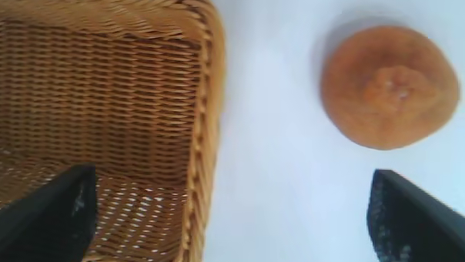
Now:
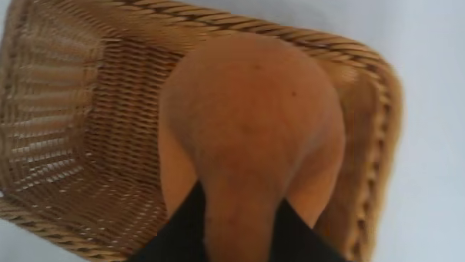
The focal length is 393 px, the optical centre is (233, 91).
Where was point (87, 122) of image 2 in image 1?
out of view
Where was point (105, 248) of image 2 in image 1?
out of view
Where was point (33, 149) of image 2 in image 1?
out of view
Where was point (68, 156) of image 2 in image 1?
out of view
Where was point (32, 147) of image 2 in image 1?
out of view
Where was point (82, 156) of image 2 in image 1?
out of view
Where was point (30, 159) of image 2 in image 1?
out of view
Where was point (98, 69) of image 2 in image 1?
out of view
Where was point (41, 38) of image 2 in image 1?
out of view
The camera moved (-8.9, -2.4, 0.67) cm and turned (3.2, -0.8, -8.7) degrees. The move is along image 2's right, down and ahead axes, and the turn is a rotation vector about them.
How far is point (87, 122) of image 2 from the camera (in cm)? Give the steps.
Same point in image 1: out of view, so can't triangulate
Depth by eye ≈ 36.2 cm
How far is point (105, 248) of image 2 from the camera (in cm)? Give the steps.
Same point in image 1: out of view, so can't triangulate
Depth by eye ≈ 27.3 cm
